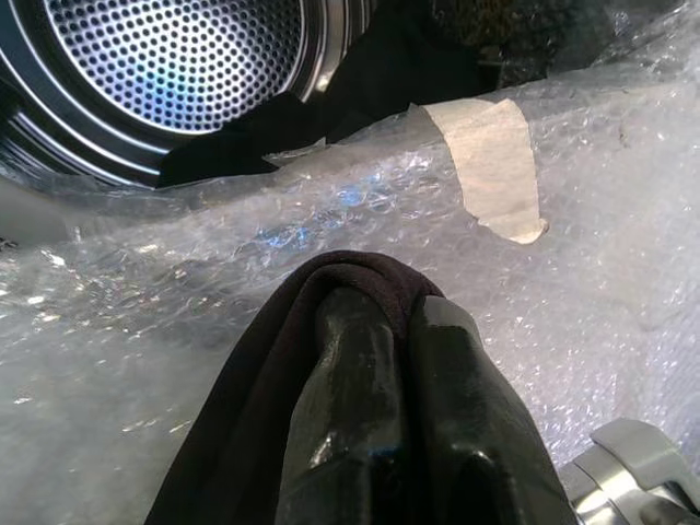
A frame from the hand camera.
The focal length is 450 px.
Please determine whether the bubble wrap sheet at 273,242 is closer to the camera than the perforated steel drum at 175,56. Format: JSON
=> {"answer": true}
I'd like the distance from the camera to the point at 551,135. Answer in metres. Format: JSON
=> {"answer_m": 0.179}
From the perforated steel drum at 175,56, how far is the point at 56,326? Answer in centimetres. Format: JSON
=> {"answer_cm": 63.3}
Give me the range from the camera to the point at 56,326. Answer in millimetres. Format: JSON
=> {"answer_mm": 123}
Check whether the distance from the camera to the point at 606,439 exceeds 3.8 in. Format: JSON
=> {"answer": true}
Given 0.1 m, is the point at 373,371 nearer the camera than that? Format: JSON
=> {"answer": true}
